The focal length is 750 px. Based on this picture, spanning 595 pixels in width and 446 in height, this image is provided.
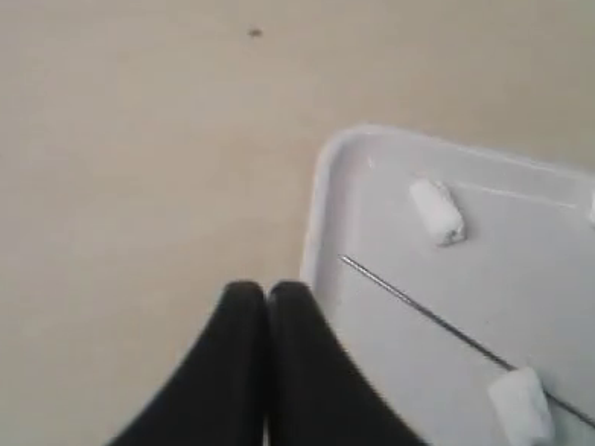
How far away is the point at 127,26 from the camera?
377 millimetres

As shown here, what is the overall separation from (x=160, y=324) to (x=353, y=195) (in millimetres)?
106

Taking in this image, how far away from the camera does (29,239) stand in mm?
313

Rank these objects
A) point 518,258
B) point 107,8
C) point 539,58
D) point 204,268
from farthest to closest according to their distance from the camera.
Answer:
point 539,58, point 107,8, point 518,258, point 204,268

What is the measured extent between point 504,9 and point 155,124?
0.217 meters

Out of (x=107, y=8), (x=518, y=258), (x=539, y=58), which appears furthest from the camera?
(x=539, y=58)

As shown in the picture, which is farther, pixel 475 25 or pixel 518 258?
pixel 475 25

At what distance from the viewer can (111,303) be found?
0.307 meters

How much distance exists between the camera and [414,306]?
32.9 centimetres

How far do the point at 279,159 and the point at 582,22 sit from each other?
209 millimetres

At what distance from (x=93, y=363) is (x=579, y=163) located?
25.1 cm

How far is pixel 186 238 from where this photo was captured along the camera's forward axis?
12.84 inches

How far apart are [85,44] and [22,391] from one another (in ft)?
0.566

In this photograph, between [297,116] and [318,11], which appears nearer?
[297,116]

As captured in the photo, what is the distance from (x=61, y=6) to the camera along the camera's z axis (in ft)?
1.235

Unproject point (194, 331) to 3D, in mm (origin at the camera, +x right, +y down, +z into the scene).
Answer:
(-42, 43, 307)

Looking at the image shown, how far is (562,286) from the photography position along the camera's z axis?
34.4cm

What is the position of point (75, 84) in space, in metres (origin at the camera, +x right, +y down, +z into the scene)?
(-0.108, -0.067, 0.355)

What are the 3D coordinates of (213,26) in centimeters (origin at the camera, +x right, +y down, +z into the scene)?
(-4.4, -10.4, 38.7)

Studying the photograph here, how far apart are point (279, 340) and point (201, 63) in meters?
0.295

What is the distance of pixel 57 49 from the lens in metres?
0.363

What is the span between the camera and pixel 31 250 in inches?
12.26

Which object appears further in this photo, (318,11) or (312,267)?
(318,11)
